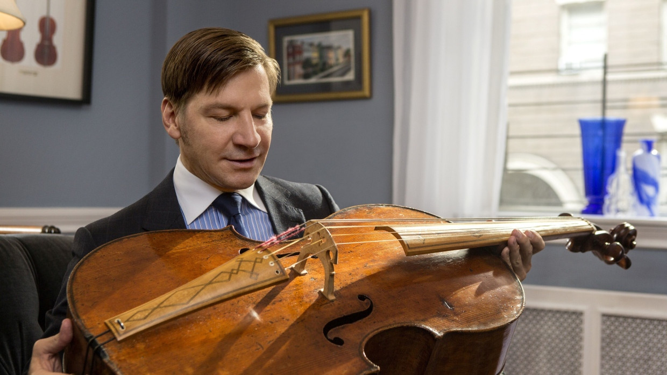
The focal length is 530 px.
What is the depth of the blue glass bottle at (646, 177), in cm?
212.3
